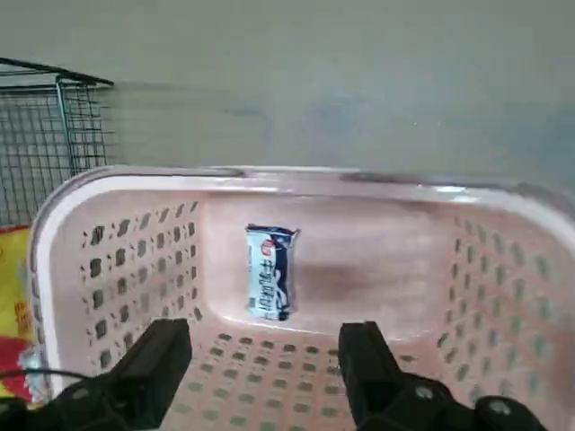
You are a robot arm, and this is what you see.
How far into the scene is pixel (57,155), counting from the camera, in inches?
14.7 in
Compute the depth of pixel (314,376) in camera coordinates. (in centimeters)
30.4 cm
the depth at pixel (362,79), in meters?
0.304 m
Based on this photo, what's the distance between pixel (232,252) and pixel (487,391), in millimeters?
241 mm
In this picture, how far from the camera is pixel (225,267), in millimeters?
357 mm
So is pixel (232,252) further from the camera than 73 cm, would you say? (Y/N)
N
